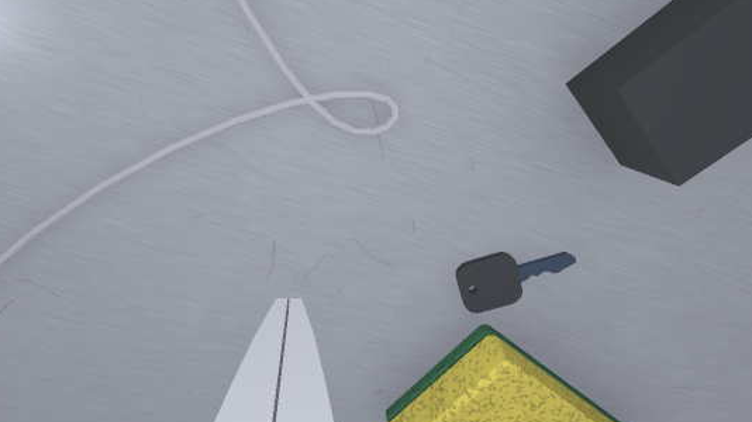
Along the gripper's pointing direction, the block at (x=690, y=73) lies ahead of the fingertips by 3.5 cm.
From the hand camera's perspective, the block at (x=690, y=73) is offset from the gripper centerline by 6.3 cm up.
Relative to the end effector, the block at (x=690, y=73) falls on the right.
To be in line with point (x=51, y=263), the fingertips should slide 10.8 cm left.
Along the tool axis, the key sits beyond the tool tip by 4.7 cm.
